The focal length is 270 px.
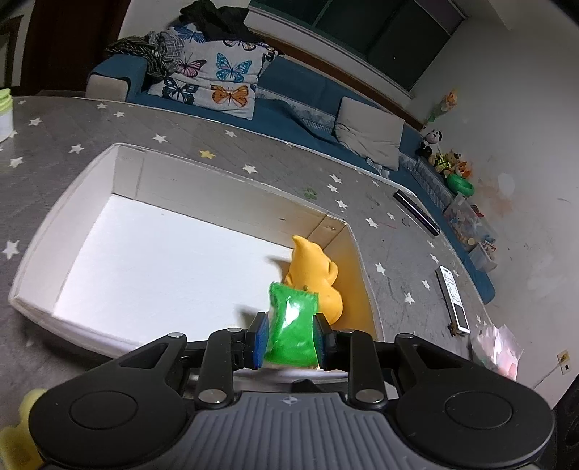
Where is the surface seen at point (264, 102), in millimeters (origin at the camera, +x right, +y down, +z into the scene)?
(-178, -1004, 1566)

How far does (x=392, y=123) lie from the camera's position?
1850mm

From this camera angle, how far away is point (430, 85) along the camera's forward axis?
2.234 metres

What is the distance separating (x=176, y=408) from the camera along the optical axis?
52 mm

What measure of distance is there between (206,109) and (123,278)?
51.71 inches

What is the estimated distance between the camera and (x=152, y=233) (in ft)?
0.825

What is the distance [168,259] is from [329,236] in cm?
18.8

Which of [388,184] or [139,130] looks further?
[388,184]

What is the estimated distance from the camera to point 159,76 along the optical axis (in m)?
1.027

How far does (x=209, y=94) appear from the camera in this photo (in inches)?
47.37

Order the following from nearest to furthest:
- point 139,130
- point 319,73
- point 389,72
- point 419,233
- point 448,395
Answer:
1. point 448,395
2. point 139,130
3. point 419,233
4. point 319,73
5. point 389,72

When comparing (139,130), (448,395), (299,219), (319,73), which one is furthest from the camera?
(319,73)

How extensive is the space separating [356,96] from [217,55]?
1.133m

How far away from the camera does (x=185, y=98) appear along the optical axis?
115.1 centimetres

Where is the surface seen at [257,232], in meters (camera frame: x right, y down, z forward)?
(-0.040, -0.026, 0.315)

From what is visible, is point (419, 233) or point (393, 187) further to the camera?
point (393, 187)

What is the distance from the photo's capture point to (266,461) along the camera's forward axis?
0.132 ft

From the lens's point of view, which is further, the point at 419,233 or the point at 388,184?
the point at 388,184

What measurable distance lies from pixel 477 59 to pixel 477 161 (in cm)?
119.9

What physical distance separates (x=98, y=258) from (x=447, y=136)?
278.0cm

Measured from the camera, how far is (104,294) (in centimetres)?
18.7

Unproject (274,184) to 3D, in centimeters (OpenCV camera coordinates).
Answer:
(-2.7, -11.1, 42.2)

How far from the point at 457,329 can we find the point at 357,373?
44.6 cm
